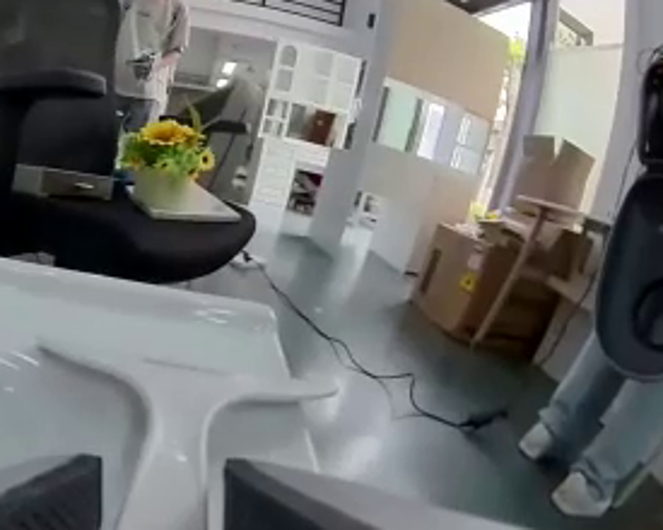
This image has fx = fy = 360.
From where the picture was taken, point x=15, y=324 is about 15 centimeters away.
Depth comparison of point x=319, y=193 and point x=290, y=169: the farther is point x=290, y=169.
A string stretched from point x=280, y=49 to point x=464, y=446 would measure 411 centimeters.
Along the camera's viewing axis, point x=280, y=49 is 386 centimeters out.
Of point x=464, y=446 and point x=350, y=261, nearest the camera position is point x=464, y=446.
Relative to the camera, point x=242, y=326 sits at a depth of 25 centimeters.
